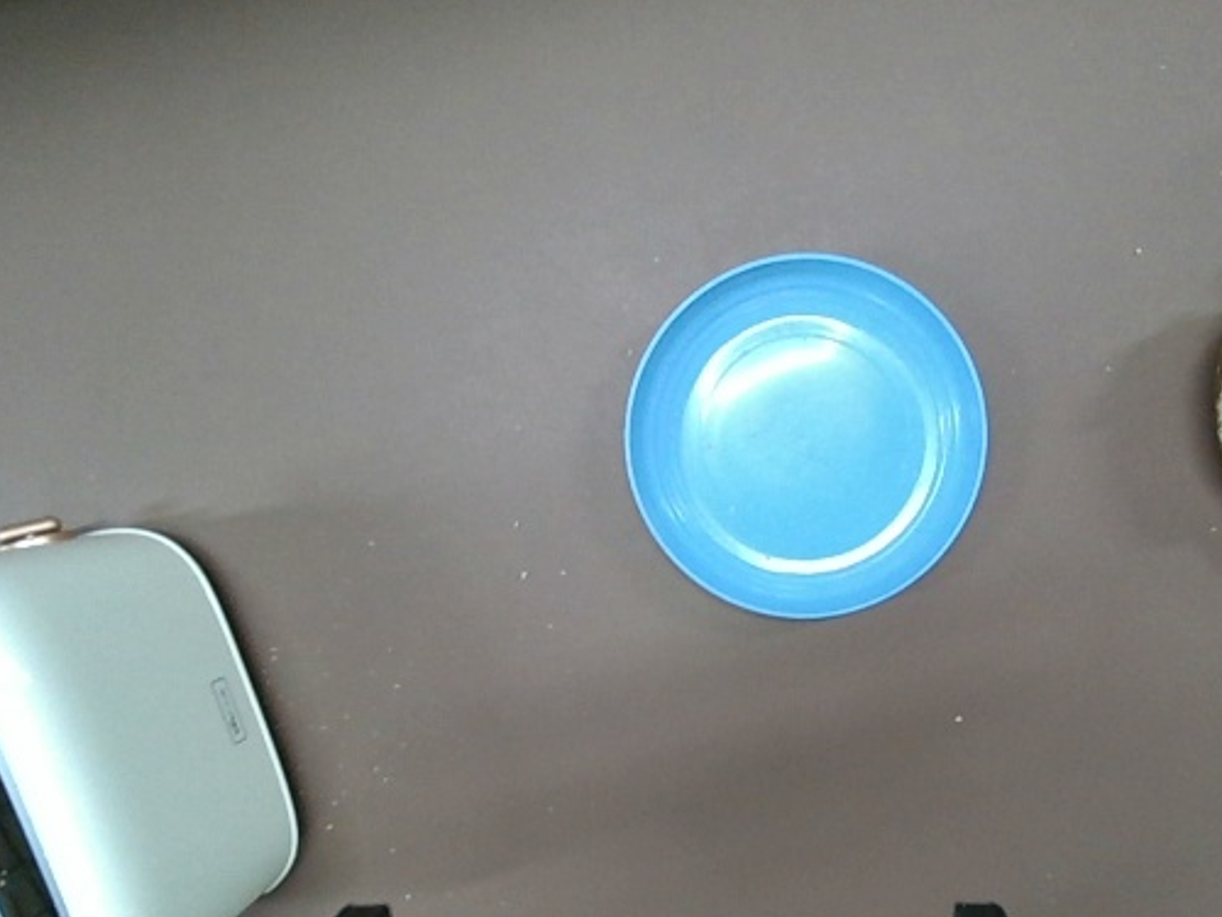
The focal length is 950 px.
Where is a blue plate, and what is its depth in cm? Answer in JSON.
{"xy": [807, 421], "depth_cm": 53.6}
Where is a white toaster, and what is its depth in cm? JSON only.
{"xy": [118, 788], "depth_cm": 42.6}
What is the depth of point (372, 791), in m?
0.573
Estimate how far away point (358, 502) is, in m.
0.549
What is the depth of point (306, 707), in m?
0.566
